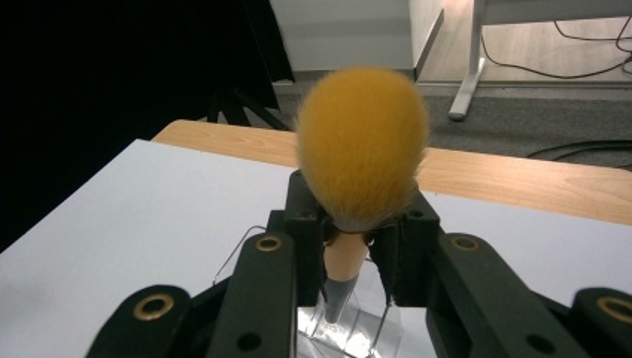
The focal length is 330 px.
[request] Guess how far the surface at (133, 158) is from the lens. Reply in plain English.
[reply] Close to 61.3 cm.
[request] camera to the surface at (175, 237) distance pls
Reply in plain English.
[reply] Depth: 44.0 cm.
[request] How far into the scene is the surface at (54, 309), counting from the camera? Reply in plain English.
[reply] 40.4 cm.
